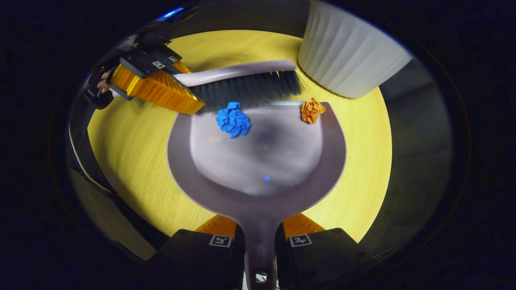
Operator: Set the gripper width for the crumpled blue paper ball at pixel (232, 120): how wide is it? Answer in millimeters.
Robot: 41 mm
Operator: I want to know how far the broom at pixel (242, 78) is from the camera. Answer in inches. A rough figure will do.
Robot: 6 in
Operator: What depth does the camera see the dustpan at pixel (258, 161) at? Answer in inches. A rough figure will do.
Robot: 7 in
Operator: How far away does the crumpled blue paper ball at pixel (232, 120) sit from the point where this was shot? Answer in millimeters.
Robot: 166 mm
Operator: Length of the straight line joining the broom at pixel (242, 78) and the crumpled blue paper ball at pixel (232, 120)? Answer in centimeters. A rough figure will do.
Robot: 7 cm
